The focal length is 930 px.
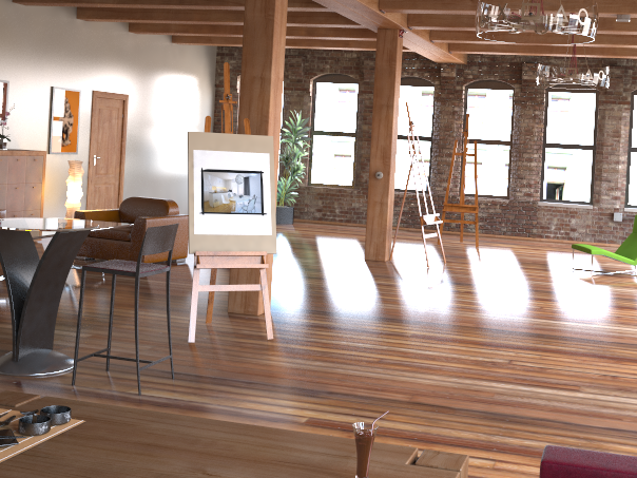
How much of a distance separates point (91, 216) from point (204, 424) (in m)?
8.30

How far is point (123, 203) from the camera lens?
11.7 meters

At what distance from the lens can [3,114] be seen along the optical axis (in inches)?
485

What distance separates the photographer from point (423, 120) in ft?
56.3

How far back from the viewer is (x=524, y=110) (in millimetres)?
16374

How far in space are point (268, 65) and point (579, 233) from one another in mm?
9739

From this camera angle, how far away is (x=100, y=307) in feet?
27.4

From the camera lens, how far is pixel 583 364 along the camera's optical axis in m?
6.94

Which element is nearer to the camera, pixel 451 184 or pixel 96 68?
pixel 96 68

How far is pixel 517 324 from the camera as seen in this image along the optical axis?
27.6 ft

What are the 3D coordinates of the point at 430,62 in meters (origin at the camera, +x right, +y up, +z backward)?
(2.05, 3.22, -16.81)

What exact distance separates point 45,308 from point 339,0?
5176 mm

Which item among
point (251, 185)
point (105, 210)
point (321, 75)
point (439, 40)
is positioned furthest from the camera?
point (321, 75)

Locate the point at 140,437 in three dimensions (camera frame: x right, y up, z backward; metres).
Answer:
(-0.57, -0.64, -3.16)

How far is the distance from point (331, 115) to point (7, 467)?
50.0ft

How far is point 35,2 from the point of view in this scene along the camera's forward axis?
1212cm

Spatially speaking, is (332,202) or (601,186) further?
(332,202)

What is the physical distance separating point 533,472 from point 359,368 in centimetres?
209

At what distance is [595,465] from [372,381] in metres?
3.35

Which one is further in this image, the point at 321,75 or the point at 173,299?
the point at 321,75

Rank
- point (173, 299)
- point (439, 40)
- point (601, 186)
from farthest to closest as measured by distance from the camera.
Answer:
point (601, 186) > point (439, 40) > point (173, 299)

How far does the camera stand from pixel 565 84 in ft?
34.5

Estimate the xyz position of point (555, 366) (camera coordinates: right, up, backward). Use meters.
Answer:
(1.73, -0.93, -6.84)
